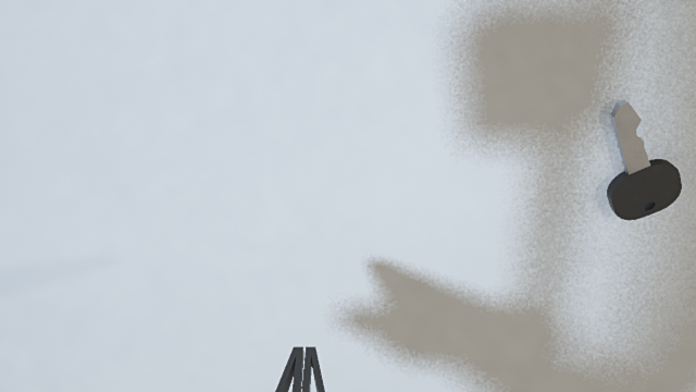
Seen from the wrist camera, the surface at (269, 280) is offset from the fingertips by 22mm left.
Measured from the fingertips, the key is 127mm away.
With respect to the gripper tips, the lateral displacement of the surface at (216, 119) is 30mm left.
